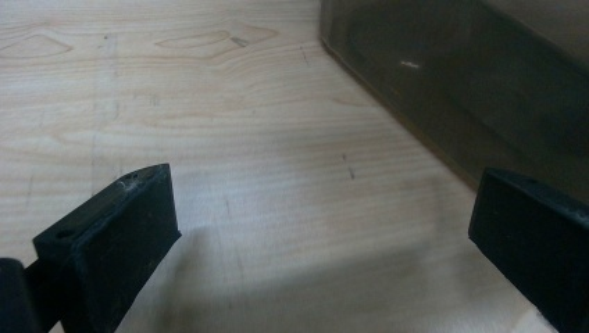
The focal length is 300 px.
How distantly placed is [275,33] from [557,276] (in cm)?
15.3

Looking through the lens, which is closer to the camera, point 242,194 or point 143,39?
point 242,194

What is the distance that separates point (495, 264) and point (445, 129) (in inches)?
2.20

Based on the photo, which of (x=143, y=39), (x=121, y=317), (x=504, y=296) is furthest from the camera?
(x=143, y=39)

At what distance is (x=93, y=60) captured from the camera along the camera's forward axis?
0.141m

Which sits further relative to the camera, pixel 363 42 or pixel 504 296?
pixel 363 42

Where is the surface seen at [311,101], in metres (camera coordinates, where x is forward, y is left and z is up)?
(0.142, -0.008, 0.031)

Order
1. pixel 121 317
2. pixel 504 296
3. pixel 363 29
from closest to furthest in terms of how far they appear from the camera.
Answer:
pixel 121 317 → pixel 504 296 → pixel 363 29

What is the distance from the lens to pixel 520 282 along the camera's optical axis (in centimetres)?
7.2

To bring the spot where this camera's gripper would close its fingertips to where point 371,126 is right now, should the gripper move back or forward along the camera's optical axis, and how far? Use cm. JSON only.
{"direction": "forward", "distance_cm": 2.5}

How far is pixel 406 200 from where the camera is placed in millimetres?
122

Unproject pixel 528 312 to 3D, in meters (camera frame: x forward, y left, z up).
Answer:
(0.106, -0.083, -0.052)

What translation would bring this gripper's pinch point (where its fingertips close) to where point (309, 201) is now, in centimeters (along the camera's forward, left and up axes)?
(0.4, 0.4, -0.6)

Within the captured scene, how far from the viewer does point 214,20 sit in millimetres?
163

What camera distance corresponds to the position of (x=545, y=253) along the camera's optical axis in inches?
2.62

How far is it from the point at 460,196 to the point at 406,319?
0.184 ft

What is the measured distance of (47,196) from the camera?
0.357ft

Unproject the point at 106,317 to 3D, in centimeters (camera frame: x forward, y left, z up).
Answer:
(6.1, 3.8, -3.1)

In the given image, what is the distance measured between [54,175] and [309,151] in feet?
0.323

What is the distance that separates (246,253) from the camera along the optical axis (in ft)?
0.347

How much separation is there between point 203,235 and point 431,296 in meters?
0.083

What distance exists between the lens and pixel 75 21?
15.3 cm

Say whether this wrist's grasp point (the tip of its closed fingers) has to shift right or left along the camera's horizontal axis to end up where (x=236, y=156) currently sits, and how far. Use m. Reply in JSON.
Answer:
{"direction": "left", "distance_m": 0.033}

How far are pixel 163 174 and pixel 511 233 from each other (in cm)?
9.0

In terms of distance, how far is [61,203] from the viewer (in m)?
0.108

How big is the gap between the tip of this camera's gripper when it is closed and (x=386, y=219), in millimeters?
30

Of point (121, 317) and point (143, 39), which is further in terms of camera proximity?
point (143, 39)
